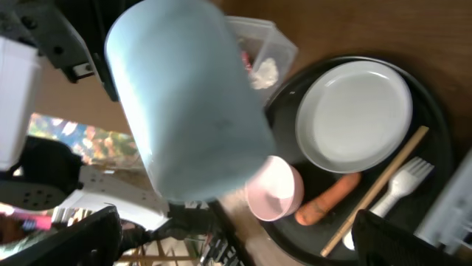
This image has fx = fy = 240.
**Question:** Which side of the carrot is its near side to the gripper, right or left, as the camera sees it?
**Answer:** left

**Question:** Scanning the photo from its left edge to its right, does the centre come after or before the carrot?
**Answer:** before

